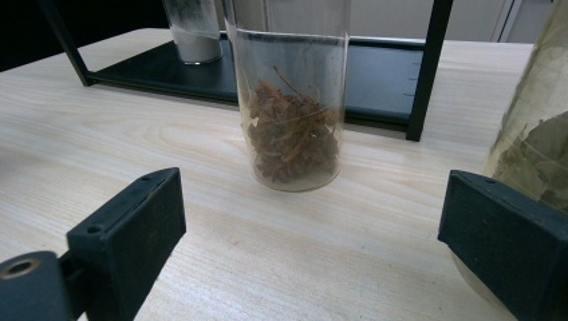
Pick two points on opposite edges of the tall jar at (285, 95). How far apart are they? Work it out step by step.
Actual span ≈ 6.0 cm
Edges: (239, 95), (343, 95)
Span in pixels = 343 - 239 = 104 px
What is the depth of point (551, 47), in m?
0.085
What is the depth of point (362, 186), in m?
0.188
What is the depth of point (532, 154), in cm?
9.4
